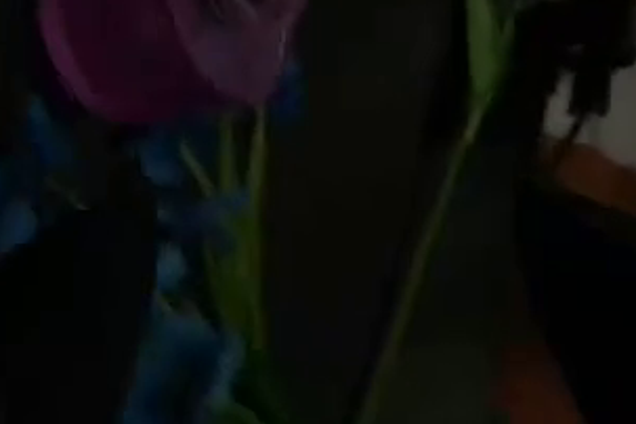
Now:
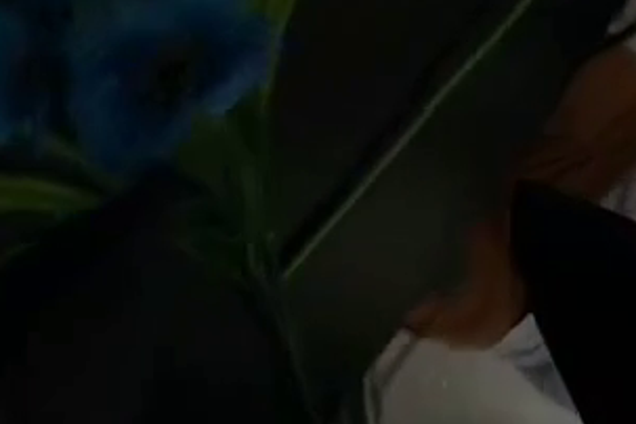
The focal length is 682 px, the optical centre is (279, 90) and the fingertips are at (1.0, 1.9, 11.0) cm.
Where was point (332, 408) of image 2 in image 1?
out of view
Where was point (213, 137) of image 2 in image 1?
[224, 417]
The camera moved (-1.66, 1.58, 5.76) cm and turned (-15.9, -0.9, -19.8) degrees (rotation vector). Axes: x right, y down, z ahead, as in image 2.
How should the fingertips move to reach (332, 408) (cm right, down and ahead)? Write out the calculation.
In image 1: out of view, so can't triangulate
Depth ≈ 30.5 cm
Right of the camera = (x - centre x) · depth / focal length = (332 - 279) · 30.5 / 682 = 2.4 cm
Down from the camera = (y - centre y) · depth / focal length = (408 - 90) · 30.5 / 682 = 14.2 cm
Offset = (right, down, depth) - fingertips = (2.4, 14.2, 30.5) - (1.0, 1.9, 11.0) = (1.4, 12.3, 19.5) cm
Between the fingers? no
